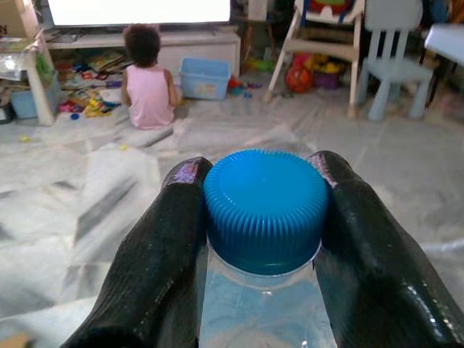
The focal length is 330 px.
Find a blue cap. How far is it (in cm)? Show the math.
Location: (266, 195)
Opposite edges: (208, 212), (325, 212)
Size in pixels = 325 - 208 = 117 px
Physical size ≈ 2.5 cm
Depth = focal length · physical size / size in pixels = 330 · 2.5 / 117 = 7.1 cm
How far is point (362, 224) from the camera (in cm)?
6.4
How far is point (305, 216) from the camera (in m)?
0.068
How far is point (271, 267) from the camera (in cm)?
7.1
